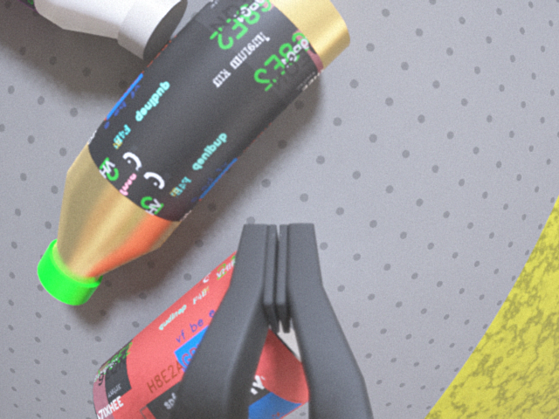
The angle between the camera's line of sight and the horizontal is 71 degrees.
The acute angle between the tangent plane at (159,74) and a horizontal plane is 41 degrees.
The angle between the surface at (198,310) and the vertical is 20 degrees.
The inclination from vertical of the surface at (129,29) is 60 degrees.
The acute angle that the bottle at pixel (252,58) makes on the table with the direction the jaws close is 44 degrees.
